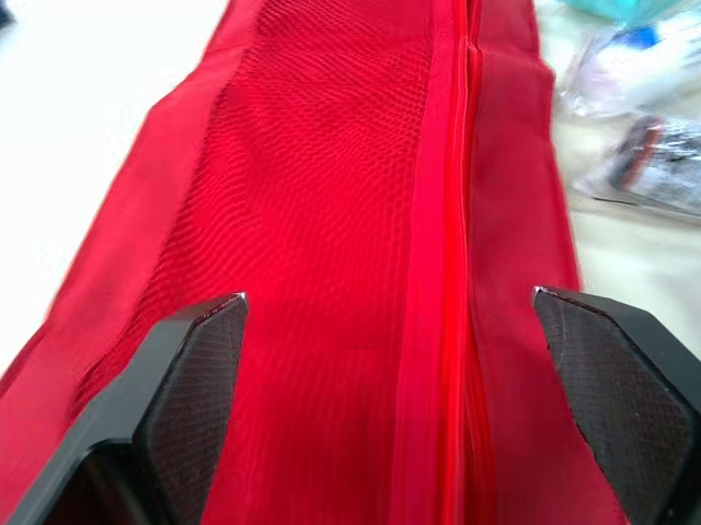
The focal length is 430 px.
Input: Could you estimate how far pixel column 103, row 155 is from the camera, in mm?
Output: Approximately 202 millimeters
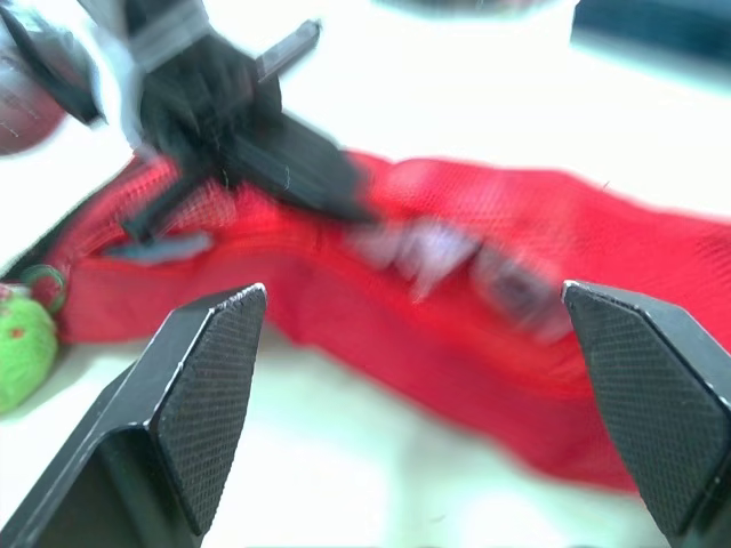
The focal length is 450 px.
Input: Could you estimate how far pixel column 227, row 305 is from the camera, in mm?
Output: Approximately 83 millimeters
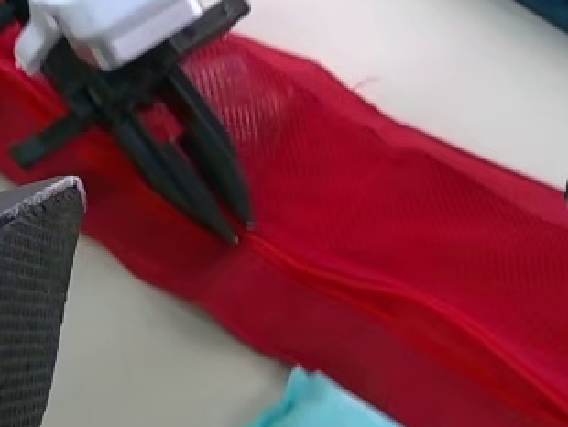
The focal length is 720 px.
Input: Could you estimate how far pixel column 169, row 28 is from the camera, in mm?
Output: Approximately 242 millimeters
